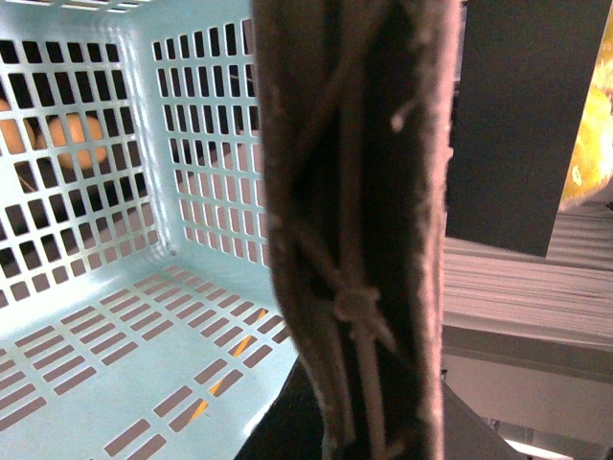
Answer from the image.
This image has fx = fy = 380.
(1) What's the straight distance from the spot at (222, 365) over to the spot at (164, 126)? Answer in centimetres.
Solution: 20.4
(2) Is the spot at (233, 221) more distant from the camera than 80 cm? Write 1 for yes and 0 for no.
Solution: 0
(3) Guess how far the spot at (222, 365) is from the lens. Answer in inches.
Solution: 10.1
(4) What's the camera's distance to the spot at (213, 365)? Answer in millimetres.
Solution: 257
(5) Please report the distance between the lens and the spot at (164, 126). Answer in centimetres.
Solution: 32.5
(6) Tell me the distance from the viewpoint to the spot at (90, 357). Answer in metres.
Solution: 0.263
